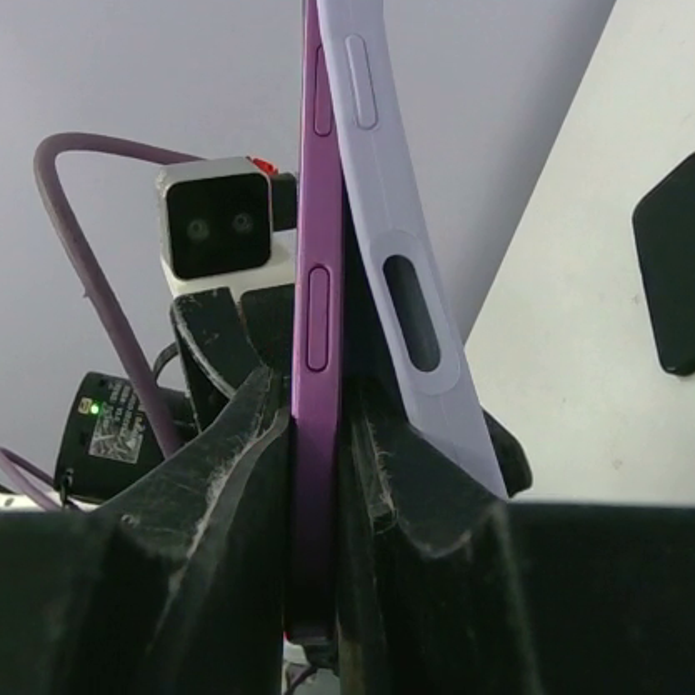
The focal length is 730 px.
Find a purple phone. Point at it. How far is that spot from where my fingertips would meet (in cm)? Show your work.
Where the fingertips would meet: at (313, 382), depth ~ 14.9 cm
Purple phone: at (320, 162), depth ~ 12.7 cm
Ahead = object depth - fingertip depth = 12.7 - 14.9 = -2.2 cm
Right of the fingertips ~ 0.2 cm
Down from the fingertips ~ -4.1 cm
Distance = sqrt(ahead**2 + right**2 + down**2) = sqrt((-2.2)**2 + 0.2**2 + (-4.1)**2) = 4.7 cm
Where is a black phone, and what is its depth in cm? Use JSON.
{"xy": [694, 257], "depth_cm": 46.8}
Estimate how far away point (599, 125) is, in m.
0.655
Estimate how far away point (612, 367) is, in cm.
52.9
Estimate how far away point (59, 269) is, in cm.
71.7
